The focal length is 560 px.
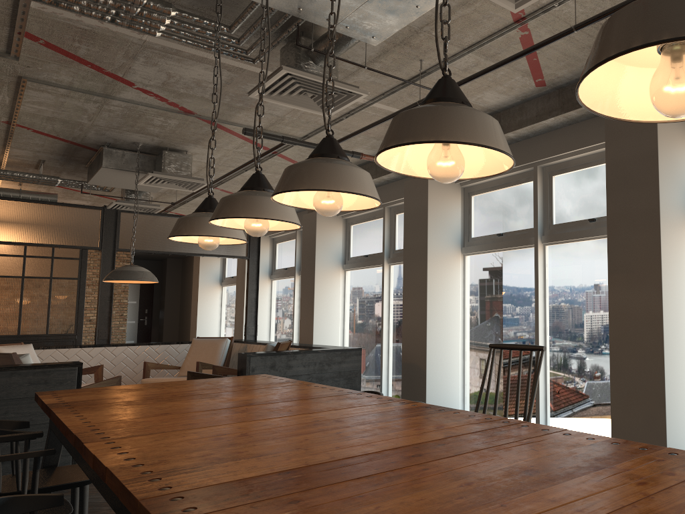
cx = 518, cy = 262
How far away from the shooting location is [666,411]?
380 centimetres

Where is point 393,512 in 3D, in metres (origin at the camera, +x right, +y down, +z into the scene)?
(-0.24, 0.48, 1.07)

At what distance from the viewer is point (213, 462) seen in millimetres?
1449

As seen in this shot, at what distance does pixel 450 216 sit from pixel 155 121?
3048 mm

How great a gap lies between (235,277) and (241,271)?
1.94 metres

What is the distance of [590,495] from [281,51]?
12.7ft

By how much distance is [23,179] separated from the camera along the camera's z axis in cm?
685

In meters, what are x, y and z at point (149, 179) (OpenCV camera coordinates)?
(-4.33, -0.97, 6.52)

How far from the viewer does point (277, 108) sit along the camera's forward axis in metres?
5.20

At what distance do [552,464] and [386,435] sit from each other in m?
0.61

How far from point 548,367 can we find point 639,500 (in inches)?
166

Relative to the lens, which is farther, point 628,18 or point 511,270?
point 511,270

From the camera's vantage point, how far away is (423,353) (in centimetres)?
583

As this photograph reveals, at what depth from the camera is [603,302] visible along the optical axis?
4893 millimetres

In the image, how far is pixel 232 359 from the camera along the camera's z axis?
8.11m

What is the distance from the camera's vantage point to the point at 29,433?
2.21 meters

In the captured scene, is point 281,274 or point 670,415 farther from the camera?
point 281,274

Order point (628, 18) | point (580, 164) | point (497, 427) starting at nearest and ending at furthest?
point (628, 18)
point (497, 427)
point (580, 164)

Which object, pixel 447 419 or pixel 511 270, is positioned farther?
pixel 511 270

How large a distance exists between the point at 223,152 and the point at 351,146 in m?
1.58

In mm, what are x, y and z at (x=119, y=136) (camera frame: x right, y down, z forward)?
(-4288, -1347, 5965)

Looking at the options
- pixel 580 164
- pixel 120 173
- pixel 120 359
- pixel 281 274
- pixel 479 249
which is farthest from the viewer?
pixel 281 274

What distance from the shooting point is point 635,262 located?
404 cm
